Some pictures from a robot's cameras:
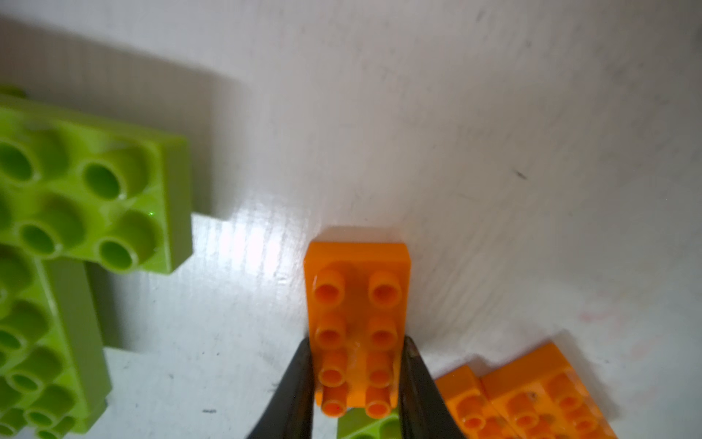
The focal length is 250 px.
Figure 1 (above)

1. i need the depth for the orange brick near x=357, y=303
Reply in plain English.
Roughly 7.9 cm.
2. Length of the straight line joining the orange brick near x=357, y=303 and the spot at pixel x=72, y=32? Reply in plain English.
My estimate is 10.1 cm.
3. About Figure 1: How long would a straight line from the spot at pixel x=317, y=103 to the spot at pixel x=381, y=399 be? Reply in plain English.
Roughly 9.5 cm.
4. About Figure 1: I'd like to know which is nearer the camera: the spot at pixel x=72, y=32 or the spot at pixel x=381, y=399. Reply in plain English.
Closer: the spot at pixel x=72, y=32
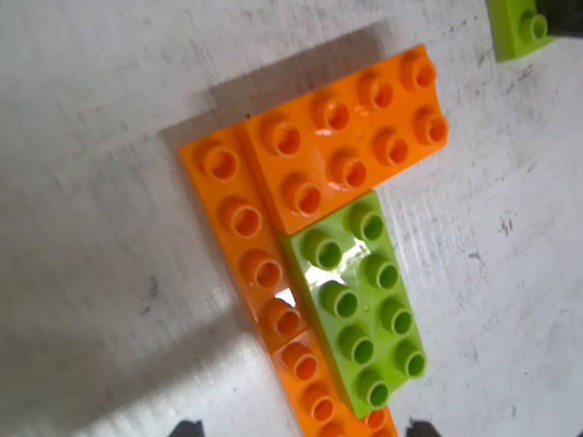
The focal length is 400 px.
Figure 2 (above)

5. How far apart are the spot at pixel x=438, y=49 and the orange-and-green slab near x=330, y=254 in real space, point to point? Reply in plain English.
Straight line: 8.8 cm.
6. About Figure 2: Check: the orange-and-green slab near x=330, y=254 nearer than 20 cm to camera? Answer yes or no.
yes
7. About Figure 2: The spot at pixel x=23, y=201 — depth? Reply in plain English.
I'd estimate 10.2 cm.
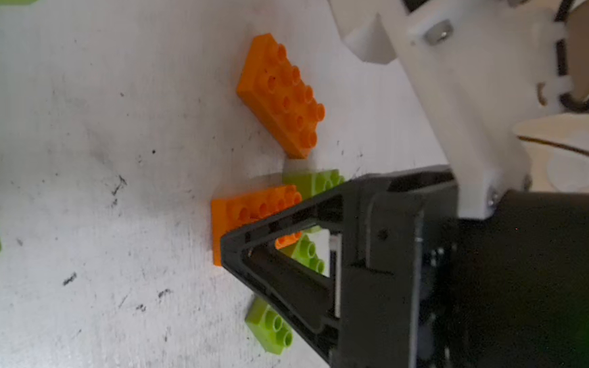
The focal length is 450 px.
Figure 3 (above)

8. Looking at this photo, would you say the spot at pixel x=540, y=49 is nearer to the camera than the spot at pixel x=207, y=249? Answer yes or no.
yes
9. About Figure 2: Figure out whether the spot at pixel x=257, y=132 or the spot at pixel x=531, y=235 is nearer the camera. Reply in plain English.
Going with the spot at pixel x=257, y=132.
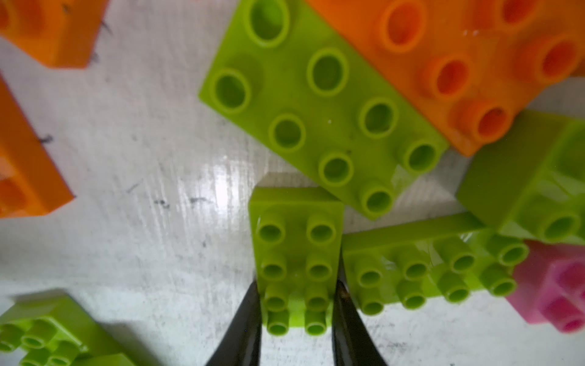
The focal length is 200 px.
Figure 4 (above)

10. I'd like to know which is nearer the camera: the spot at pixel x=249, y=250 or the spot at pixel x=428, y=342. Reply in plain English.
The closer one is the spot at pixel x=249, y=250.
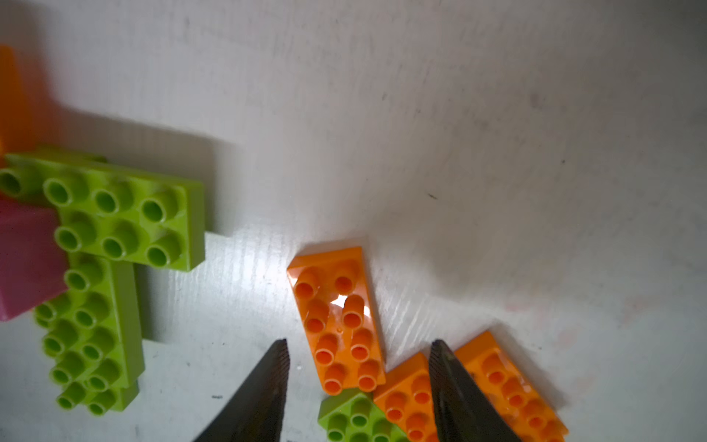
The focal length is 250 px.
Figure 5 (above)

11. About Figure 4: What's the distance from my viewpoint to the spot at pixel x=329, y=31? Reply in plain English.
Close to 4.7 cm.
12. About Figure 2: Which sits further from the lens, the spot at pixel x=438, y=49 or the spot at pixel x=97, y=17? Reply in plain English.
The spot at pixel x=438, y=49 is the farther one.
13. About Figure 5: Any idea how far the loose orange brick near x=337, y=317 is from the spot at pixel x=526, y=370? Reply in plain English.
It's about 10.7 cm.
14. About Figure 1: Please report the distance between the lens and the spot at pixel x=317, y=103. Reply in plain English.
Close to 6.9 cm.
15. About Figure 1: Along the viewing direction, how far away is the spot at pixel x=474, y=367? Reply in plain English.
Roughly 11.0 cm.
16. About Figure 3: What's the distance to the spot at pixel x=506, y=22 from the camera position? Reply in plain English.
About 18.1 cm.
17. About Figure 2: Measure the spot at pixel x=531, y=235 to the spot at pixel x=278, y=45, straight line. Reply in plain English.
Around 14.2 cm, point to point.
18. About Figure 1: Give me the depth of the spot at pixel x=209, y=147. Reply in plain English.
Estimated at 7.2 cm.
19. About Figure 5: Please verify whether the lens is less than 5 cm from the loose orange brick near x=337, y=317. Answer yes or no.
no
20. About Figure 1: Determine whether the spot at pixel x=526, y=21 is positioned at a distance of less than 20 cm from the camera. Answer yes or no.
yes
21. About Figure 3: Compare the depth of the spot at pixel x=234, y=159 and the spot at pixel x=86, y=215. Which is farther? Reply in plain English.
I'd go with the spot at pixel x=234, y=159.
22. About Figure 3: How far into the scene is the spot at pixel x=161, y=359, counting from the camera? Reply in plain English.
It's about 19.2 cm away.
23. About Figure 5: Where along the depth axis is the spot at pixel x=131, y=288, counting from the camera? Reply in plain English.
10.9 cm or so.
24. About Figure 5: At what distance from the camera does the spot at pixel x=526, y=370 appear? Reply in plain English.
About 13.2 cm.
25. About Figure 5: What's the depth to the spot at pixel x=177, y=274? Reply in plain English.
12.1 cm, roughly.
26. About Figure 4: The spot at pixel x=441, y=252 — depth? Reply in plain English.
7.4 cm.
